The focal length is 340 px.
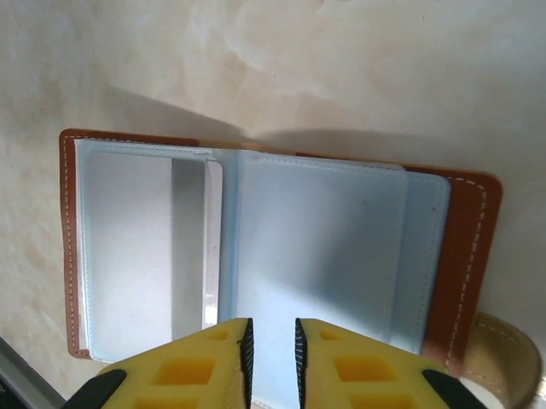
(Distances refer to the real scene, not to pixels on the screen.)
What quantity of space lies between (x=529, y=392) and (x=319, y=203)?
0.078 metres

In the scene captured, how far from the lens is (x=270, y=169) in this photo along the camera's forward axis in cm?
11.2

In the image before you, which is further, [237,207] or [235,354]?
[237,207]

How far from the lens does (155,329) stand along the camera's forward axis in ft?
0.453

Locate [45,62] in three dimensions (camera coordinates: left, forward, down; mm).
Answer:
(126, 184, -81)

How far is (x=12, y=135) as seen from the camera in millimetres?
215

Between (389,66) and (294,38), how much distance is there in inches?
1.31

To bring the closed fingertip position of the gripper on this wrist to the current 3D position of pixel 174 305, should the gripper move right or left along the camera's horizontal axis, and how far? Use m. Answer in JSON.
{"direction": "left", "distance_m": 0.040}

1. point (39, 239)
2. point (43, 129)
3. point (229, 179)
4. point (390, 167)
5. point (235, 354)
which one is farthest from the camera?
point (39, 239)

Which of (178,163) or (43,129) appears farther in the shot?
(43,129)

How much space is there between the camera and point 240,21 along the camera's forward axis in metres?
0.120

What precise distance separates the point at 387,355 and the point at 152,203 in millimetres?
96

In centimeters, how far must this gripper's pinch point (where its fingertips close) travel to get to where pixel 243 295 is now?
3.4

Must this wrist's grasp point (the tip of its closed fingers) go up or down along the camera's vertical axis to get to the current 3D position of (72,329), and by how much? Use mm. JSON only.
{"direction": "down", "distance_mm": 20}

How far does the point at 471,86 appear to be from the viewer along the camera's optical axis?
89mm

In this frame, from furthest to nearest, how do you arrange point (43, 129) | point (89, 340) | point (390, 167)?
point (43, 129)
point (89, 340)
point (390, 167)

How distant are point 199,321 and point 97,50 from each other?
137 mm

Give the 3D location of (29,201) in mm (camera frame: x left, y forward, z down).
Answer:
(161, 219, -4)

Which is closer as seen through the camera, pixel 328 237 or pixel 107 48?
pixel 328 237

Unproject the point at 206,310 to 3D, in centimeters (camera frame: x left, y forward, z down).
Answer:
(2.6, 13.1, 4.0)

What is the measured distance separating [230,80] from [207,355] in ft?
0.319

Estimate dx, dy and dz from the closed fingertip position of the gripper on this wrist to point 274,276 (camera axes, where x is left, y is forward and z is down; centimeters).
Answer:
(0.0, 2.5, -1.1)

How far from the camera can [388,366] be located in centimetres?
6.6

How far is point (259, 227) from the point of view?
117mm

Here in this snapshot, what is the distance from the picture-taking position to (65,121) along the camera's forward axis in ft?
0.602

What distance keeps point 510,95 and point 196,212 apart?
0.333 ft

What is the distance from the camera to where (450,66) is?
91mm
